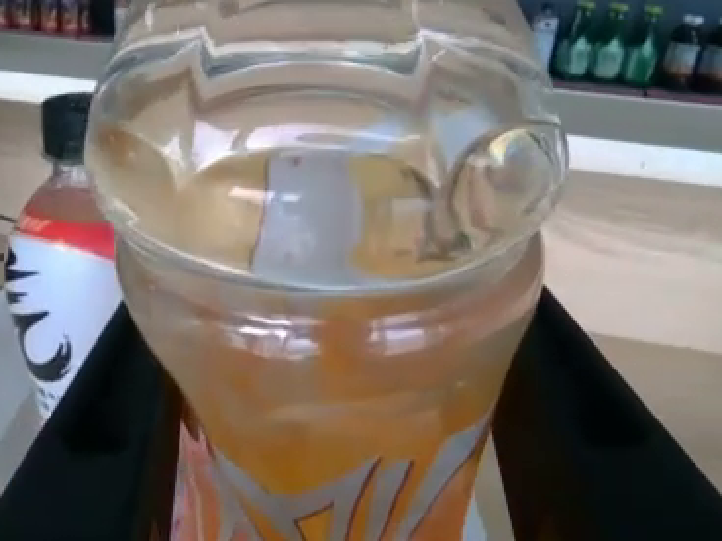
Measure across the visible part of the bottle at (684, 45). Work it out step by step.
Actual span ≈ 17.7 cm
Edge pixels: (671, 89), (694, 16)
Span in pixels = √((694 - 671)² + (89 - 16)²) = 77 px
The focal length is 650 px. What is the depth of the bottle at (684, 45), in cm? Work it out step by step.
Distance = focal length × actual span / span in pixels = 650 × 17.7 / 77 = 149.4 cm
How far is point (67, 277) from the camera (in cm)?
19.2
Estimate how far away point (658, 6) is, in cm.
158.0
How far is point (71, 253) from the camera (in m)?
0.191
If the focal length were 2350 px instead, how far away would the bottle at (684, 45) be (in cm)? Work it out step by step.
Distance = focal length × actual span / span in pixels = 2350 × 17.7 / 77 = 540.2 cm
